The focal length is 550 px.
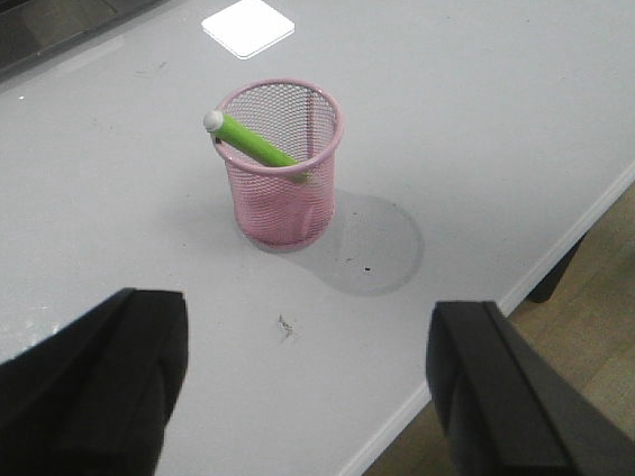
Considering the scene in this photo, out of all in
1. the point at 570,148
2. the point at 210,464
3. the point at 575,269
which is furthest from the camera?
the point at 575,269

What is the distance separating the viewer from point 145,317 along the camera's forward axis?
0.10 metres

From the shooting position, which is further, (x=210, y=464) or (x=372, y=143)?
(x=372, y=143)

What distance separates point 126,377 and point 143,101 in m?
0.48

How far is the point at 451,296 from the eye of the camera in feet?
1.33

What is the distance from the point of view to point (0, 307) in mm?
406

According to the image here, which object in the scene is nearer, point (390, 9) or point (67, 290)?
point (67, 290)

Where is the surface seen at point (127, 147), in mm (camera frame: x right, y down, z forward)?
(-169, -81, 489)

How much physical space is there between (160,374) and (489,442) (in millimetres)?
53

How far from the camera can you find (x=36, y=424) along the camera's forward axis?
7.4 cm

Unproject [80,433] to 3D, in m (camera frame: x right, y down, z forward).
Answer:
(-0.032, 0.026, 0.077)

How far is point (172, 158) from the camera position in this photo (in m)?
0.48

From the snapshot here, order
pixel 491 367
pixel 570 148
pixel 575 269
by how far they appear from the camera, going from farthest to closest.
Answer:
pixel 575 269, pixel 570 148, pixel 491 367

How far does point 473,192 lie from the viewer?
457 millimetres

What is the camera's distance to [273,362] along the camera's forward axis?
0.38 metres

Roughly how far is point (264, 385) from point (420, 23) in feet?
1.36

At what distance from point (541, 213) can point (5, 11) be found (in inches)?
22.89

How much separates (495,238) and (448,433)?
13.77 inches

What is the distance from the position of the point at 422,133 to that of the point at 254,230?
18.3 cm

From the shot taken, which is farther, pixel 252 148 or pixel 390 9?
pixel 390 9

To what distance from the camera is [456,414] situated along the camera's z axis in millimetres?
97

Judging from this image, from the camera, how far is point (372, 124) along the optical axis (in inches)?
19.71

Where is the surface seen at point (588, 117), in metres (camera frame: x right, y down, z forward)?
(0.246, -0.110, 0.501)
